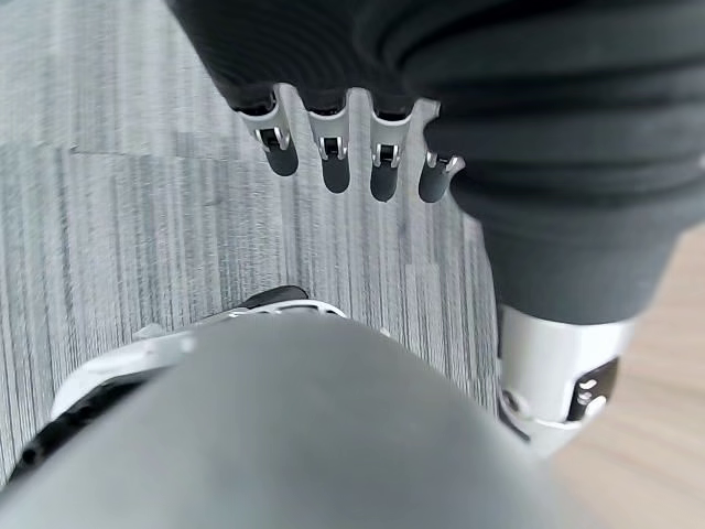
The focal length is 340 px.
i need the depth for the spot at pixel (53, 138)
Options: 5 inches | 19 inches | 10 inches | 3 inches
19 inches
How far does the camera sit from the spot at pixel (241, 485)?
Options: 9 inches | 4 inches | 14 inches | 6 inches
4 inches
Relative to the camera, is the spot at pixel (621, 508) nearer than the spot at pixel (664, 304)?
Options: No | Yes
No
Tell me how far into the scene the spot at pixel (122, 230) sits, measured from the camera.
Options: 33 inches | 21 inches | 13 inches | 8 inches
21 inches
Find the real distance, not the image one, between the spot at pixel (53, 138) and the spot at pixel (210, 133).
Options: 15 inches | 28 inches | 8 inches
8 inches
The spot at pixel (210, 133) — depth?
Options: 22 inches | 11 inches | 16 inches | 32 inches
22 inches
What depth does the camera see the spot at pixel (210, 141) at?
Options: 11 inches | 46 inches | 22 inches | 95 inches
22 inches
